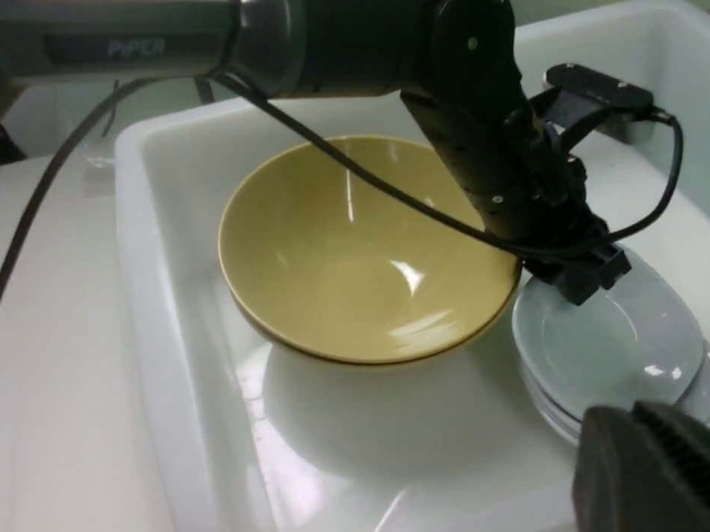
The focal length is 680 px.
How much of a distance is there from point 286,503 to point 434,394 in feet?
0.431

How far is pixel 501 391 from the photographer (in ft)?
1.647

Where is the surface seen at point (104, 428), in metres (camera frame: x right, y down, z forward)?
(-0.186, 0.121, 0.514)

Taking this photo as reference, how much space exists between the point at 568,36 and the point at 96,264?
465 mm

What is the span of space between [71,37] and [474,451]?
358mm

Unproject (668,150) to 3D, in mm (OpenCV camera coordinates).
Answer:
(291, -107, 628)

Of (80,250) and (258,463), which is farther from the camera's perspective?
(80,250)

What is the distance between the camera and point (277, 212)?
544 millimetres

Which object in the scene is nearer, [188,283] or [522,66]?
[188,283]

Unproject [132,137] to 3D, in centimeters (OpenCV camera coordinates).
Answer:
(-17.0, -9.8, 53.4)

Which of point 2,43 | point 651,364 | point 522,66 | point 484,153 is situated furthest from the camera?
point 522,66

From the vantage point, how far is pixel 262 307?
47.9cm

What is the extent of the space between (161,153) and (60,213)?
8.01 inches

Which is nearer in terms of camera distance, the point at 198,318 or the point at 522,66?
the point at 198,318

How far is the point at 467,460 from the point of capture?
468mm

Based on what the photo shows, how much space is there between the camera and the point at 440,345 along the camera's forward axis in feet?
1.424

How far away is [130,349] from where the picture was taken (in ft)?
1.847

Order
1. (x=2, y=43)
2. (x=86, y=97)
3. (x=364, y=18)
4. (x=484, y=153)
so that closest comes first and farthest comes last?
(x=2, y=43) < (x=364, y=18) < (x=484, y=153) < (x=86, y=97)

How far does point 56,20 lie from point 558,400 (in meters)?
0.355

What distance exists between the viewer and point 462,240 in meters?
0.528

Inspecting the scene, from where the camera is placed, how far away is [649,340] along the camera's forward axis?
464 millimetres

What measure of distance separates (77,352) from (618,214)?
48.1 centimetres

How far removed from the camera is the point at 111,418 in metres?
0.519
